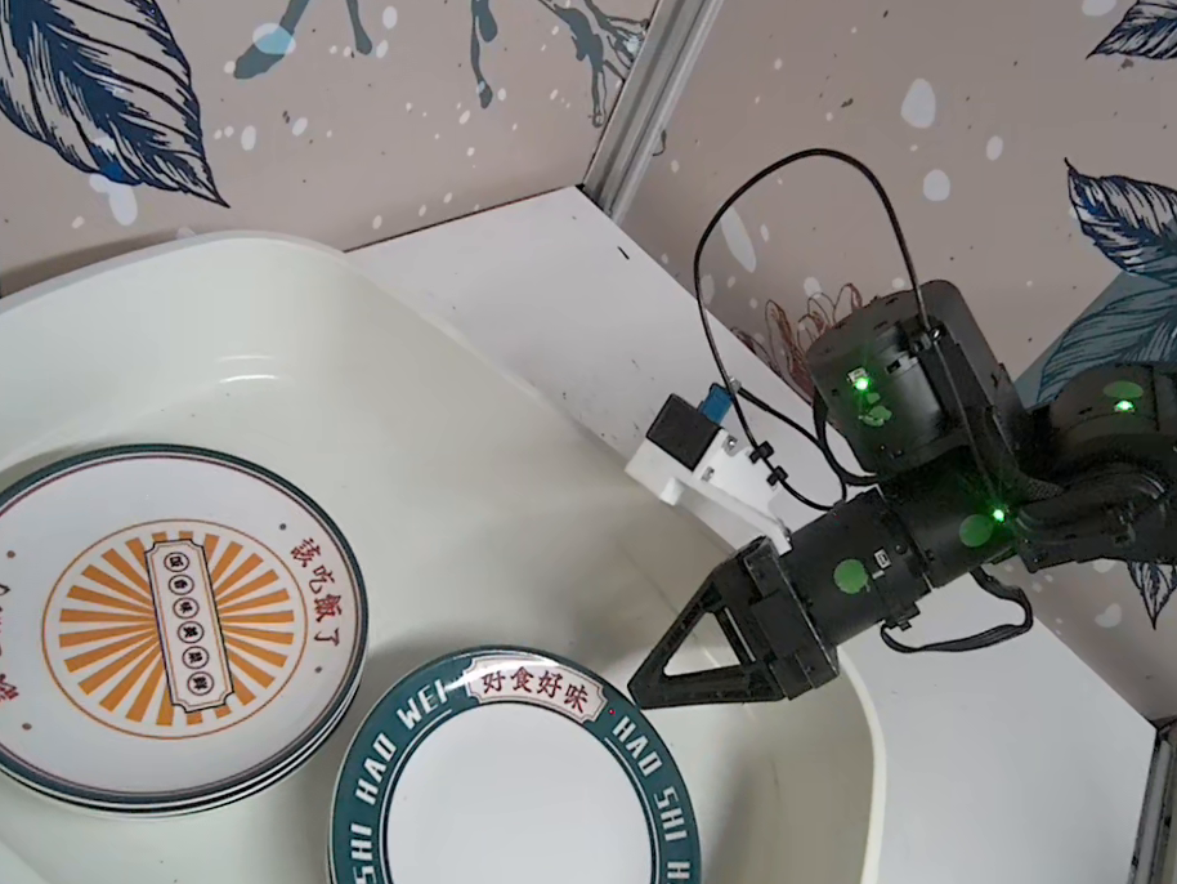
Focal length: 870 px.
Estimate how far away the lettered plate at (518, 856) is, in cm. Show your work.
Physical size ≈ 18.1 cm
Edges: (330, 858), (699, 858)
Size in pixels = 699 − 330 = 369 px
Distance = focal length × physical size / size in pixels = 870 × 18.1 / 369 = 42.7 cm
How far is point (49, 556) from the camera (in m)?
0.407
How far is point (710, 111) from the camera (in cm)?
81.8
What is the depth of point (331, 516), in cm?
47.0
